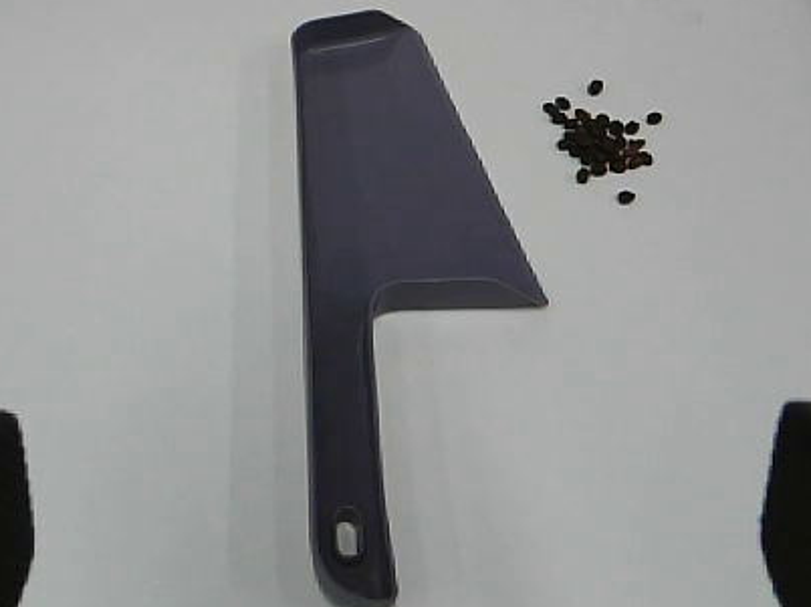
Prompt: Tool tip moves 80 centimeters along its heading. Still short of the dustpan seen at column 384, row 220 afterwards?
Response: no

